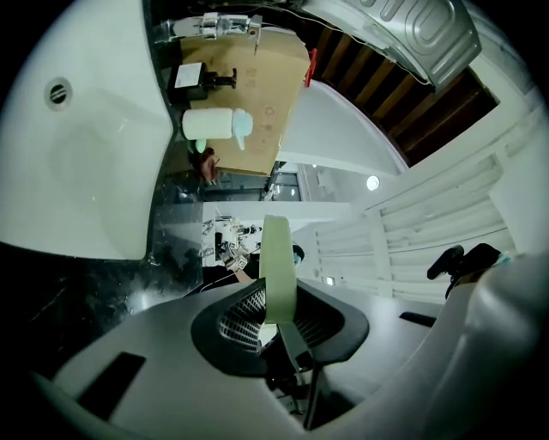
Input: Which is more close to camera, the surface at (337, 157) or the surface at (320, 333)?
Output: Weighing the surface at (337, 157) against the surface at (320, 333) for camera distance, the nearer is the surface at (320, 333).
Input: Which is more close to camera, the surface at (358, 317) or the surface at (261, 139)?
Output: Weighing the surface at (358, 317) against the surface at (261, 139) for camera distance, the nearer is the surface at (358, 317).
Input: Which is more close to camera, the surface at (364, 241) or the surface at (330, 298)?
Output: Weighing the surface at (364, 241) against the surface at (330, 298) for camera distance, the nearer is the surface at (330, 298).
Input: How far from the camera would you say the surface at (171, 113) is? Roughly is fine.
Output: The camera sees the surface at (171, 113) at a depth of 20 centimeters.
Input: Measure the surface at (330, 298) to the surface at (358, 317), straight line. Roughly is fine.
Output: In the real scene, the surface at (330, 298) and the surface at (358, 317) are separated by 2 centimeters, point to point.
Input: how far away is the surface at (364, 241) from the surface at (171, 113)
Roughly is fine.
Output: A string stretched from the surface at (171, 113) to the surface at (364, 241) would measure 264 centimeters.
